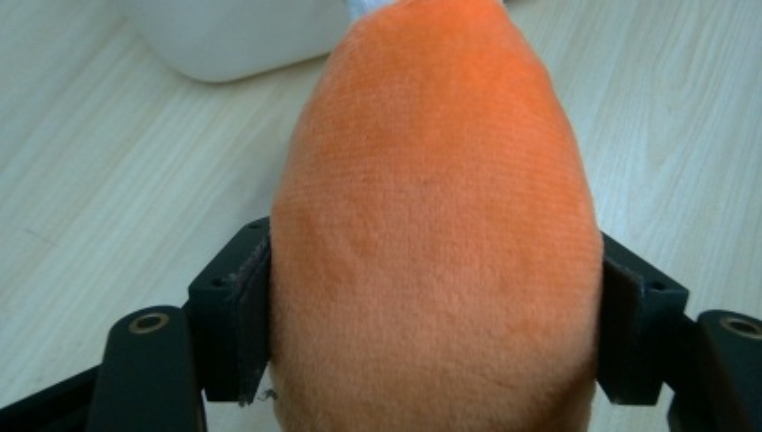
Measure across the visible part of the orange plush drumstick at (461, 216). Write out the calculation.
Physical size ≈ 6.3 cm
Endpoints: (272, 216), (592, 216)
Size in pixels = 592 − 272 = 320 px
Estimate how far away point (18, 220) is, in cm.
19.1
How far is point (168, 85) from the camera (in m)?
0.21
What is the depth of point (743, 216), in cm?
19.9
